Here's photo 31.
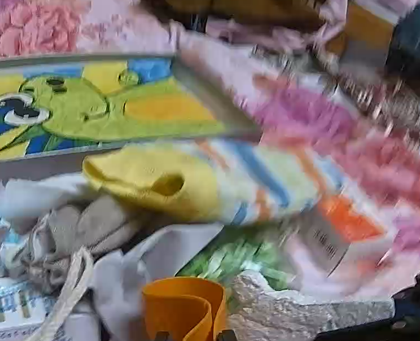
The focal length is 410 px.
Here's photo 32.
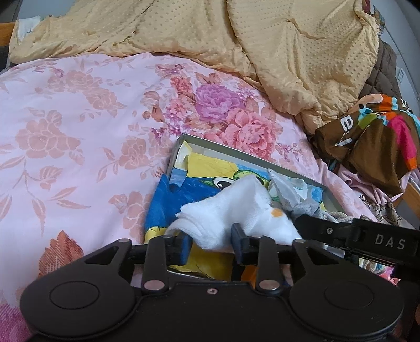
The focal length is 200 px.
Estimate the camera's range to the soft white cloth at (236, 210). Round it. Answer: 6 inches
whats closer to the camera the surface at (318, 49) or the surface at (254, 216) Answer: The surface at (254, 216)
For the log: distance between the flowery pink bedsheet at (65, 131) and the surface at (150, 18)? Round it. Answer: 18 inches
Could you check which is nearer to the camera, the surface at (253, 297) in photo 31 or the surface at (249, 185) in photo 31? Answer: The surface at (253, 297) in photo 31
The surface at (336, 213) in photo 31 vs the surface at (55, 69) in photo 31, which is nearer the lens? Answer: The surface at (336, 213) in photo 31
